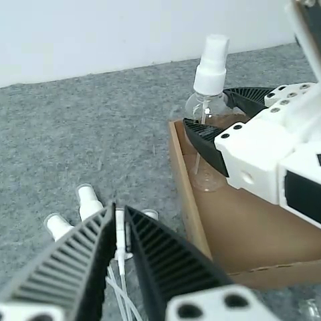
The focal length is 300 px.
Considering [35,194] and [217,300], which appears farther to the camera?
[35,194]

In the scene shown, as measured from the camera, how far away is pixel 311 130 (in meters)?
0.18

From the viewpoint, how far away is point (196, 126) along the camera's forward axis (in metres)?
0.25

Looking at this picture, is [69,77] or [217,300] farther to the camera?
[69,77]

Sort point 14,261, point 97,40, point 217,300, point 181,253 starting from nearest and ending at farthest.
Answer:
1. point 217,300
2. point 181,253
3. point 14,261
4. point 97,40

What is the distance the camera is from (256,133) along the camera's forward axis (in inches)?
7.58

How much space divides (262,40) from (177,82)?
6.87 inches

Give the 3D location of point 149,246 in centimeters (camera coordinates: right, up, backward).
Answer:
(-0.4, -2.9, -10.2)

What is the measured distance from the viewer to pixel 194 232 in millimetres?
243

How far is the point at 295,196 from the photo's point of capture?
17.8 cm

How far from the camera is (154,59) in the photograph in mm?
494

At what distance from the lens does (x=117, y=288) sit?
0.828ft

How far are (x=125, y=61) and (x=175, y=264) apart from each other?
440 mm

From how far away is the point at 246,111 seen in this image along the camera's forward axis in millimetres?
251

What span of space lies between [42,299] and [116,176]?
263 millimetres

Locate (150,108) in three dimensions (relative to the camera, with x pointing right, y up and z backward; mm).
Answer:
(-14, 72, -420)

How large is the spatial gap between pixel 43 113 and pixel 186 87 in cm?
21.2

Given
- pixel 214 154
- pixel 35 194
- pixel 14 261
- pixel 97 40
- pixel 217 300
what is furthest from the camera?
pixel 97 40

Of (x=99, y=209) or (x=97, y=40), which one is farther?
(x=97, y=40)

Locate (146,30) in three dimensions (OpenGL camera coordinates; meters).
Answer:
(-0.021, 0.196, -0.459)

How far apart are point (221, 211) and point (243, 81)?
0.787 ft

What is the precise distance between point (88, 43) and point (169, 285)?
437 mm

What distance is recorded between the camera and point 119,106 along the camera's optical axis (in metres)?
0.43
